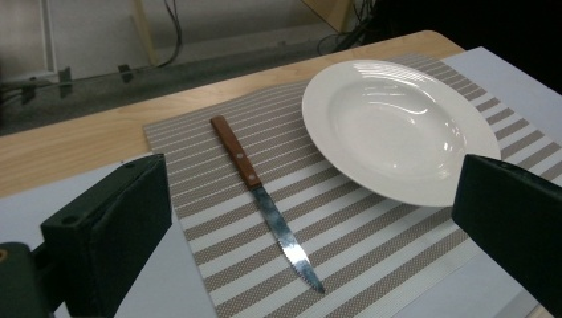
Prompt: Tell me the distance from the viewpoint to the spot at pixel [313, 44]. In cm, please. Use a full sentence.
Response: The estimated depth of the spot at pixel [313, 44] from the camera is 178 centimeters.

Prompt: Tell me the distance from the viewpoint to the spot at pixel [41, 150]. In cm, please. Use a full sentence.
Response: The estimated depth of the spot at pixel [41, 150] from the camera is 30 centimeters.

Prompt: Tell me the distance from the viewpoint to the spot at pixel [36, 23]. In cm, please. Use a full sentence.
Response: The estimated depth of the spot at pixel [36, 23] from the camera is 160 centimeters.

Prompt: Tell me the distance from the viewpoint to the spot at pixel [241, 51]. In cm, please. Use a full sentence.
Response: The estimated depth of the spot at pixel [241, 51] from the camera is 165 centimeters.

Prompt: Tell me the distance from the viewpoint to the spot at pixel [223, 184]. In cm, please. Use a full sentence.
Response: The estimated depth of the spot at pixel [223, 184] from the camera is 28 centimeters.

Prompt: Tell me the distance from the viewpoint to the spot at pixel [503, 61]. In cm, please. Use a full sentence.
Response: The estimated depth of the spot at pixel [503, 61] from the camera is 48 centimeters.

